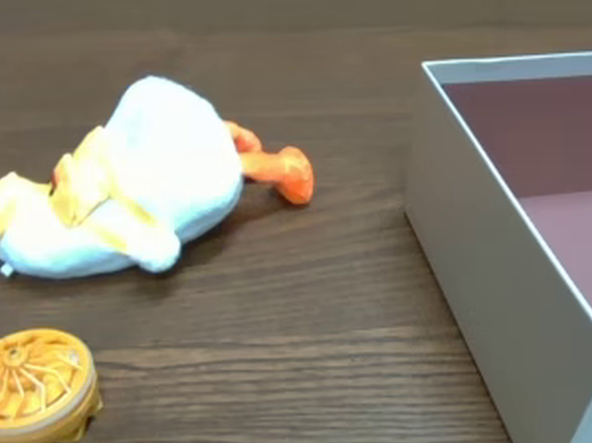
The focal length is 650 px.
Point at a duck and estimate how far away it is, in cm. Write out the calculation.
Position in the image: (143, 190)
Endpoints: (107, 123), (174, 264)
Size in pixels = sqrt((174 - 107)**2 + (264 - 123)**2) = 156 px
Real size ~ 7.6 cm
Depth = focal length * real size / size in pixels = 650 * 7.6 / 156 = 31.7 cm
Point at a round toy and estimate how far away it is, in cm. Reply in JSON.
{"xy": [28, 400], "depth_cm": 24.4}
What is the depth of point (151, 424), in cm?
26.7
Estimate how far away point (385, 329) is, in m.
0.312
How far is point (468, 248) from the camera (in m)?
0.287
